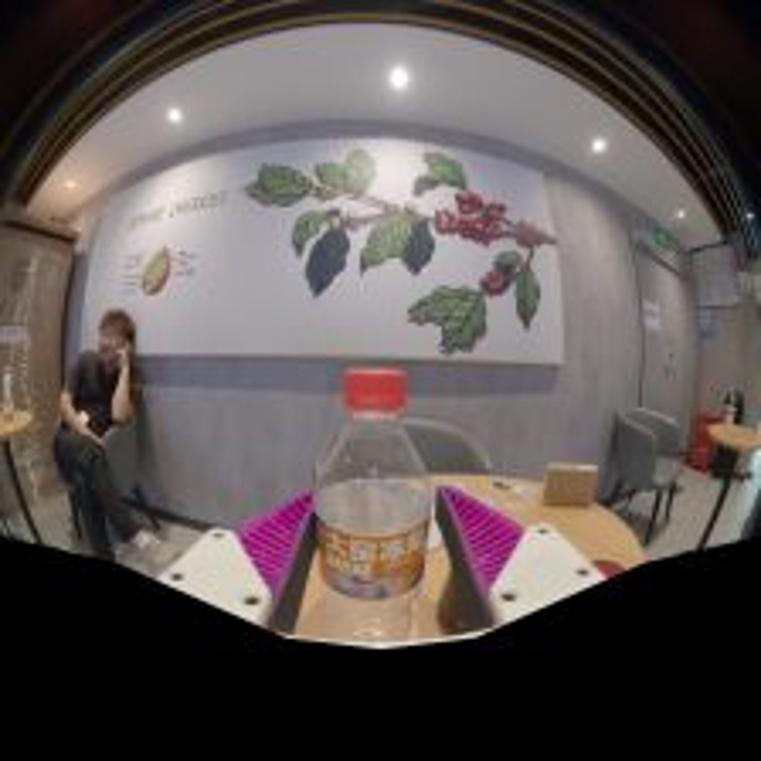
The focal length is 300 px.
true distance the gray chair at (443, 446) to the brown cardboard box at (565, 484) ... 706 mm
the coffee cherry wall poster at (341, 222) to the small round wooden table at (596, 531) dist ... 1431 mm
